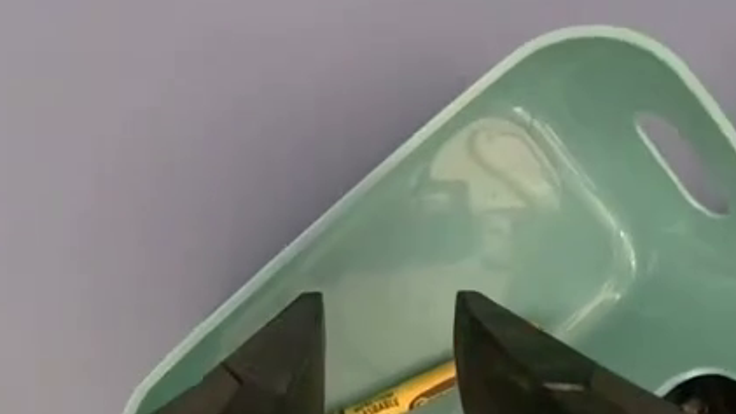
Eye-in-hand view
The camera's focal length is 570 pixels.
Please tell me the depth of point [289, 11] as seen from the camera. Measure in inches. Tell me briefly.
Answer:
6.4 inches, roughly.
What depth would a depth sensor at the camera report for point [549, 234], in inches? Tell me briefly.
Answer:
It's roughly 7.2 inches from the lens.
How far is point [289, 11] from point [11, 292], in inches? Tell me briefly.
Answer:
They're about 4.7 inches apart.
At what distance from the camera does point [11, 292] appear, in inches? Tell me briefly.
Answer:
That's 6.6 inches.
